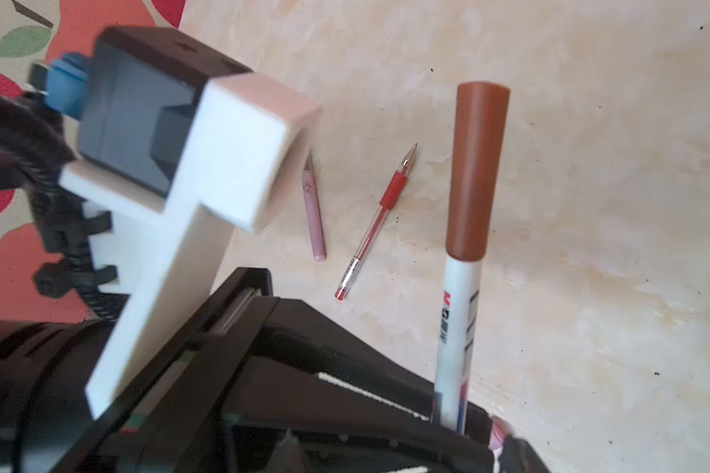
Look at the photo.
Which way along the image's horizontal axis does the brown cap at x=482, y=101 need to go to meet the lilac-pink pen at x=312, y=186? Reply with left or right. left
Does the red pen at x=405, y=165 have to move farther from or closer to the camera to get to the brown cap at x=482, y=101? closer
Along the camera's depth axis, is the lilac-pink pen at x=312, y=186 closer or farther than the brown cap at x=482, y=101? farther
